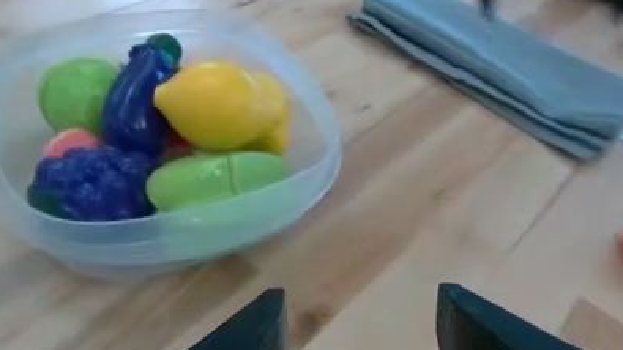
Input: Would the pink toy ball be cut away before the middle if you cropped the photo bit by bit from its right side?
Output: No
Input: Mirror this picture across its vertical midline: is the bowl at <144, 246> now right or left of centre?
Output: Right
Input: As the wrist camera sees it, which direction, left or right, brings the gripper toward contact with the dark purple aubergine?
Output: Left
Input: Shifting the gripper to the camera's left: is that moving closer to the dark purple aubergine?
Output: Yes
